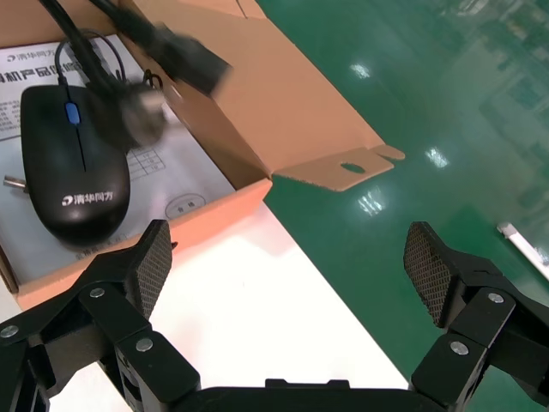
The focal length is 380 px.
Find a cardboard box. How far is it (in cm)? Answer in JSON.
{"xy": [277, 126], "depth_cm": 32.2}
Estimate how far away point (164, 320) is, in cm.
25.5
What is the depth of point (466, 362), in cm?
7.6
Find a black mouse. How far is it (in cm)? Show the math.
Location: (75, 160)
Opposite edges: (65, 84), (86, 244)
Size in the image = sqrt((86 - 65)^2 + (244 - 84)^2) = 161 px
Real size: about 9.9 cm
Distance from the camera = focal length * real size / size in the image = 380 * 9.9 / 161 = 23.4 cm
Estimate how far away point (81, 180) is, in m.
0.214
